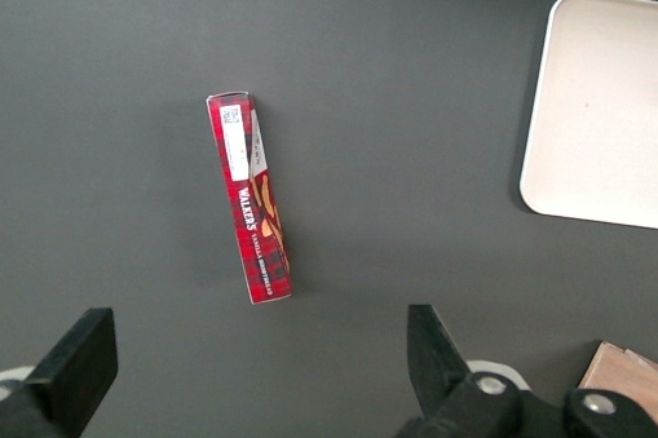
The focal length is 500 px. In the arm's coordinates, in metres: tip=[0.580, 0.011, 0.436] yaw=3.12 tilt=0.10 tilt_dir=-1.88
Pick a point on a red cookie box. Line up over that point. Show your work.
Red cookie box: pixel (254, 199)
Going straight down, the gripper lands at: (272, 168)
Gap right in the image ≈ -0.018 m
Gap up in the image ≈ -0.020 m
Image right, in the arm's axes = (cos(yaw), sin(yaw)) = (cos(3.12), sin(3.12)) = (-1.000, 0.022)
Image up, in the arm's axes = (-sin(yaw), cos(yaw)) = (-0.022, -1.000)
Move = gap right × image right + gap up × image up = -0.018 × (-1.000, 0.022) + (-0.020) × (-0.022, -1.000) = (0.018, 0.020) m
New position = tip + move = (0.580, 0.011) + (0.018, 0.020) = (0.598, 0.031) m
Length of the move = √(0.018² + 0.020²) = 0.027 m
Lined up before the move (within 0.02 m)? 0.027 ≥ 0.02, so no
